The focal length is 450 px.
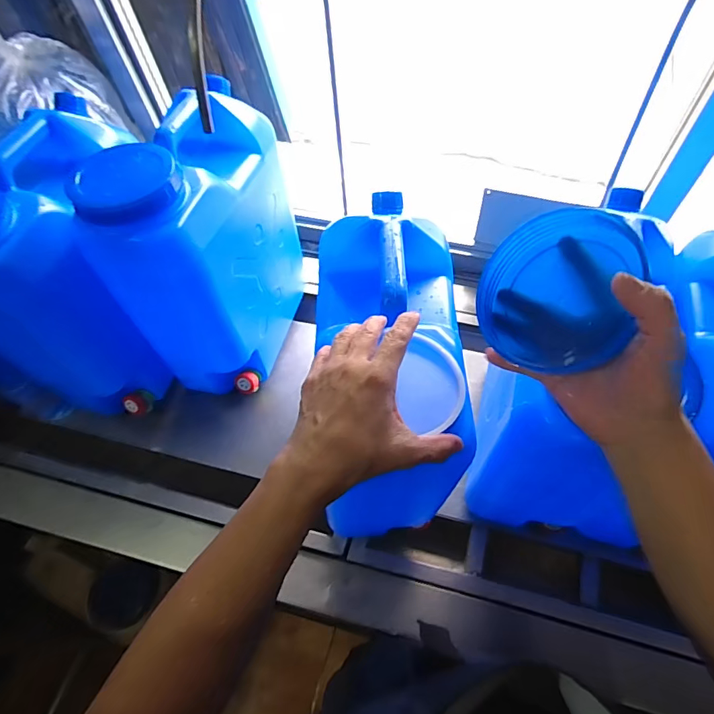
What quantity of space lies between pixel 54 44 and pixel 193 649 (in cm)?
98.7

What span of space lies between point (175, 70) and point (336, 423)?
103.7cm

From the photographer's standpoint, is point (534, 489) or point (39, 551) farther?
point (39, 551)

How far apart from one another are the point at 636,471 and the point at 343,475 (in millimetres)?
194

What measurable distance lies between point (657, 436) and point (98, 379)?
792mm

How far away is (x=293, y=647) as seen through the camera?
1289 millimetres

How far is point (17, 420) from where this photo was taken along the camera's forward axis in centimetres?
87.2

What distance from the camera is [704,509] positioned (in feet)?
0.84

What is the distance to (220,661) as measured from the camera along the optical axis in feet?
0.97

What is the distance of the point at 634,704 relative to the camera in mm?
587

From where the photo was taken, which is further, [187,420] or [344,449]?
[187,420]

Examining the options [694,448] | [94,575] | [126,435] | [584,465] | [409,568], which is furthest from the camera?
[94,575]

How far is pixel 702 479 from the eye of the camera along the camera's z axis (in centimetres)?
26.3

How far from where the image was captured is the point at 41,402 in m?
0.86

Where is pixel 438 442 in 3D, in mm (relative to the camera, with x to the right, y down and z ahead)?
(61, 63, 327)

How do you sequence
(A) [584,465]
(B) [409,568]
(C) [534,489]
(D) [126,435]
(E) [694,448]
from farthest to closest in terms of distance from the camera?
(D) [126,435] > (B) [409,568] > (C) [534,489] > (A) [584,465] > (E) [694,448]

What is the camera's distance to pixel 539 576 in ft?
2.29

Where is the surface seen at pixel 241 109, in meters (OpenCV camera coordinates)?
(-0.166, -0.360, 0.666)

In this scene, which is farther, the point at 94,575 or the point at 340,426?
the point at 94,575

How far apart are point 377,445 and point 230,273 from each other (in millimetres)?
433

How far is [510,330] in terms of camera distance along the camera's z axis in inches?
13.62

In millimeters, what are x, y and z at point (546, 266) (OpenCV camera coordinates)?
(153, -73, 348)

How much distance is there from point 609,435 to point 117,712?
1.145 feet
